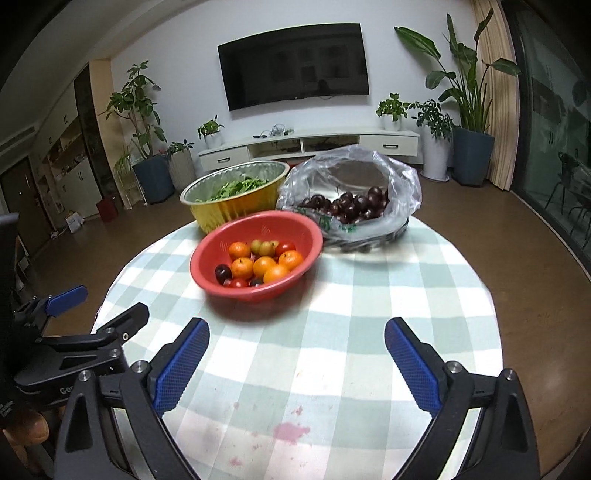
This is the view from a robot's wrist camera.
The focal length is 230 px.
Which lies at a shorter distance from the camera: point (341,351) or point (473,245)?
(a) point (473,245)
(b) point (341,351)
-> b
Now determine: point (453,248) or point (233,410), which is farther from the camera?
(a) point (453,248)
(b) point (233,410)
-> a
Where along the depth axis is point (228,309), counting from the camera?
(a) 127.3 cm
(b) 260.0 cm
(c) 30.5 cm
(d) 62.3 cm
-> c
does point (375,403) sit closer to the lens than point (414,240) does
(a) Yes
(b) No
-> a
Tell me the distance between point (473,245) and point (233,410).
(a) 144.0 cm
(b) 67.6 cm
-> a
Length of the straight line joining point (341,351) and point (228,309)?
(a) 16.6 cm
(b) 26.3 cm
-> a
